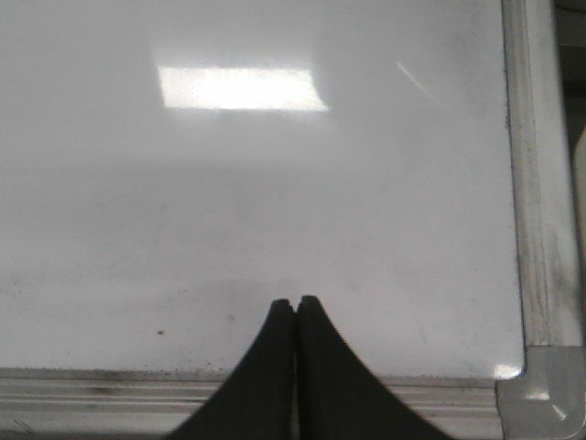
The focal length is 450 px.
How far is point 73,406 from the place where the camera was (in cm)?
14.5

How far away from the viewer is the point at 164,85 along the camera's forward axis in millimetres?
163

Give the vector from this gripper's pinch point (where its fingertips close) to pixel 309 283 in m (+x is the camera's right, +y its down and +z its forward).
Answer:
(0.004, -0.006, 0.040)

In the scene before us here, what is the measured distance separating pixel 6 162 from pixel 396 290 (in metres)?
0.14

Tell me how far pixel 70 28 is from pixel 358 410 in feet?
0.53

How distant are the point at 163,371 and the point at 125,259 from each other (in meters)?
0.04

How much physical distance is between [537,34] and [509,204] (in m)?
0.07

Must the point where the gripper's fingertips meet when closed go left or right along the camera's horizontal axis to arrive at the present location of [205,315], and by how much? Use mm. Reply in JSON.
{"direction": "left", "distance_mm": 32}

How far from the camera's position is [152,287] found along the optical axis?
155mm

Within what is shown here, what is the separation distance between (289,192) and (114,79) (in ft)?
0.24

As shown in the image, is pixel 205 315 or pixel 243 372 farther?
pixel 205 315

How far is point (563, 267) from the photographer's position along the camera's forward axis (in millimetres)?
156

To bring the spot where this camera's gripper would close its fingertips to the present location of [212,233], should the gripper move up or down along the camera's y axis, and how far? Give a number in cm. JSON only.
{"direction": "up", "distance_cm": 2.4}

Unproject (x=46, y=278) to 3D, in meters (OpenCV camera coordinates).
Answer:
(-0.085, 0.023, 0.153)

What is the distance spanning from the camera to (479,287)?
0.521 feet

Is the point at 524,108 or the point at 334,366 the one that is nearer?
the point at 334,366

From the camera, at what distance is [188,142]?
0.16 m

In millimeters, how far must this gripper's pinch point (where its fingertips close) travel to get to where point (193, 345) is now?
52

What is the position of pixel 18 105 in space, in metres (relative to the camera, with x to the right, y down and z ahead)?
(-0.097, -0.036, 0.158)

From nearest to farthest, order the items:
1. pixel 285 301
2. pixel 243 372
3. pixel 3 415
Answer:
pixel 243 372
pixel 285 301
pixel 3 415

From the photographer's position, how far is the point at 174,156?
0.525 feet

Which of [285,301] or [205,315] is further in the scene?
[205,315]

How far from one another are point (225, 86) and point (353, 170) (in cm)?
5.6

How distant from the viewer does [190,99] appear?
163 millimetres

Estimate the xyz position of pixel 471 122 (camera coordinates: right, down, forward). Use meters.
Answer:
(0.065, -0.033, 0.169)

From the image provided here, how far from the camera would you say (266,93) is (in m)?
0.17

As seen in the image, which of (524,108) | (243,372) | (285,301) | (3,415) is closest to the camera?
(243,372)
